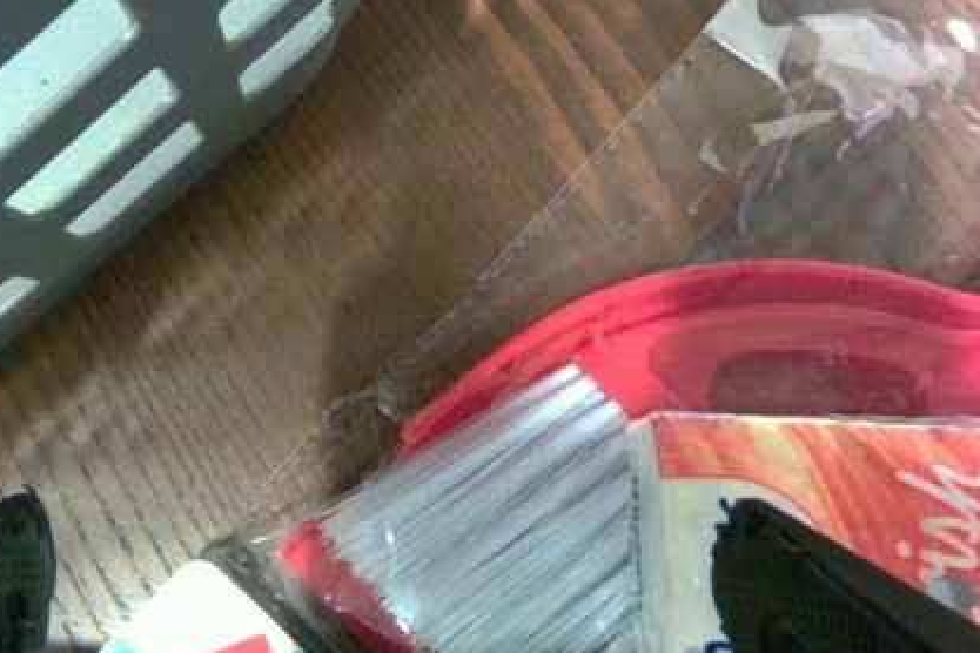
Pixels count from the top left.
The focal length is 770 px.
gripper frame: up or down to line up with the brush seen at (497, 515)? Down.
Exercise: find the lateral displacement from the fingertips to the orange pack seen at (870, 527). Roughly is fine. Right by 8 cm.
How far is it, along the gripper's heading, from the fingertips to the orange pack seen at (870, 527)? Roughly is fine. 2 cm.
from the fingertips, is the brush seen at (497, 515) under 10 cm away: Yes.
